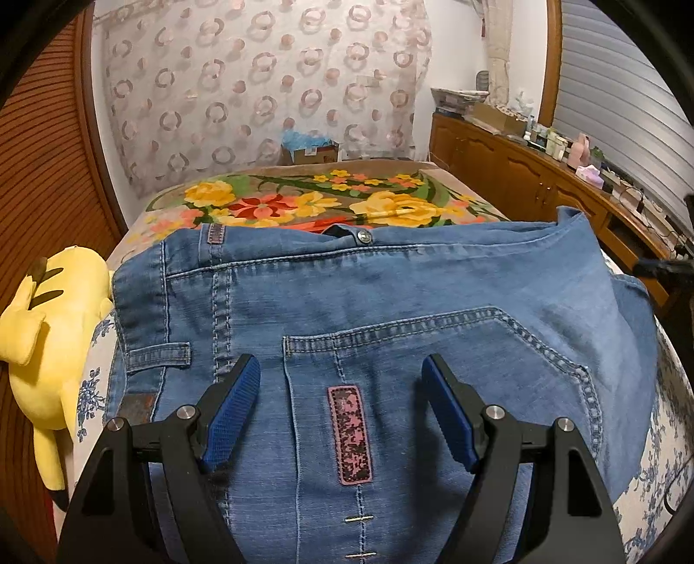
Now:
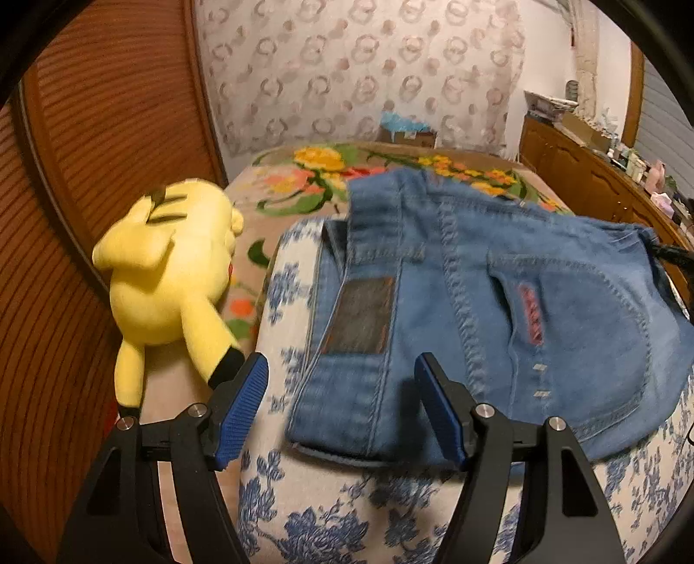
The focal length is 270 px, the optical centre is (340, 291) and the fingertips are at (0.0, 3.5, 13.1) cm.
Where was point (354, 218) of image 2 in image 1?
[123, 316]
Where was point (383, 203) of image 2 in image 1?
[148, 289]
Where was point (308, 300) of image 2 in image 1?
[103, 414]
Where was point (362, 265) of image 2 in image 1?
[136, 375]
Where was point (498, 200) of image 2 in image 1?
[316, 243]
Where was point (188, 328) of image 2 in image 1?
[67, 419]
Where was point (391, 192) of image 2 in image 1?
[156, 271]
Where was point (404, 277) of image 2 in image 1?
[165, 394]
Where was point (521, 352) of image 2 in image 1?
[317, 507]
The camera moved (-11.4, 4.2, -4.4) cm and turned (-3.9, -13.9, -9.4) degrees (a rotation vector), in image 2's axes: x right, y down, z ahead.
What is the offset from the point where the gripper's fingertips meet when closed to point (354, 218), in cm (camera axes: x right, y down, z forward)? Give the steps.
Same point in image 1: (123, 316)
Lens distortion: too large to triangulate
Estimated depth ≈ 20.3 cm
Right of the camera = (x - centre x) × depth / focal length = (354 - 340) × 20.3 / 270 = 1.1 cm
Down from the camera = (y - centre y) × depth / focal length = (218 - 291) × 20.3 / 270 = -5.5 cm
Offset = (right, down, depth) - fingertips = (1.1, -5.5, 20.3) - (0.0, 3.5, 13.1) = (1.1, -9.0, 7.2) cm
Would closing now pinch that exact spot? no
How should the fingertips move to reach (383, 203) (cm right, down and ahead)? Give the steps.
Same point in image 1: (148, 289)
Lens distortion: too large to triangulate
Estimated depth ≈ 20.1 cm
Right of the camera ≈ 3.4 cm
Down from the camera ≈ -6.9 cm
Offset = (right, down, depth) - fingertips = (3.4, -6.9, 20.1) - (0.0, 3.5, 13.1) = (3.4, -10.4, 7.0) cm
Would closing now pinch that exact spot? no
